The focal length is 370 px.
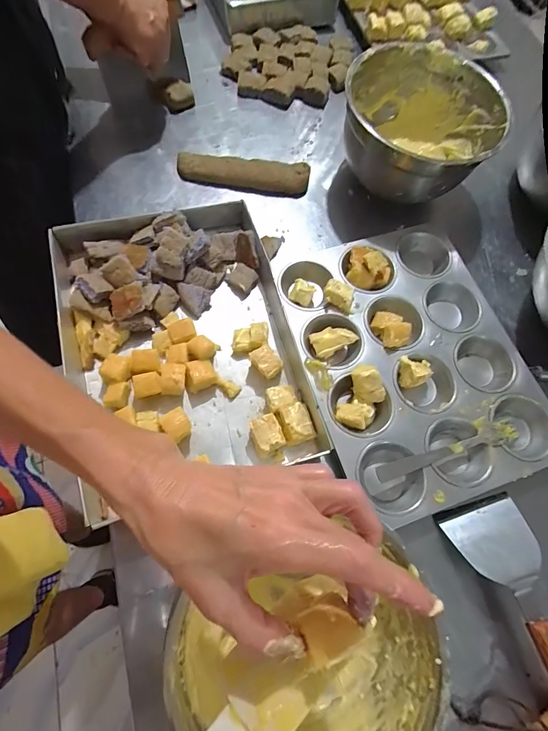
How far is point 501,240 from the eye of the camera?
1.783 ft

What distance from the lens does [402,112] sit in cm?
55.7

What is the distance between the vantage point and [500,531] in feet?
1.239

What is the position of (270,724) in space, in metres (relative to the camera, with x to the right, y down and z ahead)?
(-0.002, 0.185, 0.190)

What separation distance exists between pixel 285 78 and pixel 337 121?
0.358ft

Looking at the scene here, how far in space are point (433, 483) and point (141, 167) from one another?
563 millimetres

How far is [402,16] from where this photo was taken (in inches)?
24.86

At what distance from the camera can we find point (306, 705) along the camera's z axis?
0.194m

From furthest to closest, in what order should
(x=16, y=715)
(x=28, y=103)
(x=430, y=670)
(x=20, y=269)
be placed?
(x=16, y=715)
(x=20, y=269)
(x=28, y=103)
(x=430, y=670)

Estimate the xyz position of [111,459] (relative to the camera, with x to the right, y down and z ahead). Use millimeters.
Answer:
(-86, 50, 195)

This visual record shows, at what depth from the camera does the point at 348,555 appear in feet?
0.540

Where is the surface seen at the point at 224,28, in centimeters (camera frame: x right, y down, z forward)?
(-8.7, -58.8, 64.5)

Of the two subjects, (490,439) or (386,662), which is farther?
(490,439)

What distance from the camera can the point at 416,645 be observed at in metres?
0.284

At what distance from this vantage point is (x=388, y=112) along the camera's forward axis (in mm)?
557

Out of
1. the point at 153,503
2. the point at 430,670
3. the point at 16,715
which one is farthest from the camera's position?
the point at 16,715

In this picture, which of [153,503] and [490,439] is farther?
[490,439]

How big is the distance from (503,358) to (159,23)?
0.593 metres

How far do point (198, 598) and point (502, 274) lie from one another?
1.811 ft

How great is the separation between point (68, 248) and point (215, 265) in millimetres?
182

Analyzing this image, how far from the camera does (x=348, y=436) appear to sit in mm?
392

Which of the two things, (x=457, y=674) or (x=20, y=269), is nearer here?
(x=457, y=674)

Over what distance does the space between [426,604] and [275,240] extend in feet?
1.459
